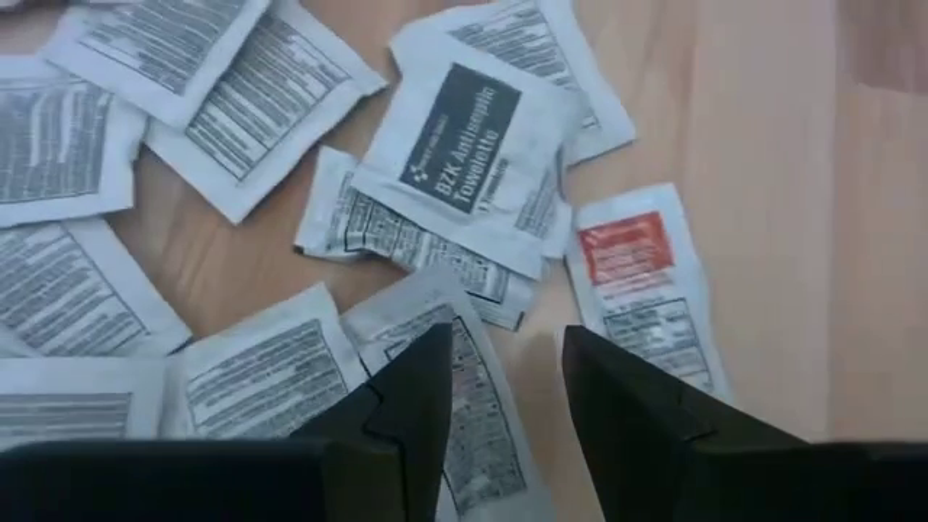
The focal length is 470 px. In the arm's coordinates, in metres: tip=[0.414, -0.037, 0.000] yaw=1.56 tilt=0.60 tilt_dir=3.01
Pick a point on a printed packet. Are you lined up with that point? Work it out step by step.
Printed packet: pixel (467, 380)
Spot straight below the gripper: (503, 343)
Error right in the picture ≈ -0.009 m
Error up in the picture ≈ -0.009 m
Picture right, in the arm's axes = (cos(yaw), sin(yaw)) = (cos(1.56), sin(1.56)) = (0.011, 1.000)
Picture up, in the arm's axes = (-sin(yaw), cos(yaw)) = (-1.000, 0.011)
Move = error right · picture right + error up · picture up = -0.009 · (0.011, 1.000) + (-0.009) · (-1.000, 0.011) = (0.009, -0.009) m
New position = tip + move = (0.414, -0.037) + (0.009, -0.009) = (0.423, -0.046) m
Distance to move = √(0.009² + (-0.009)²) = 0.013 m
Lined up (within 0.02 m)? 0.013 < 0.02, so yes
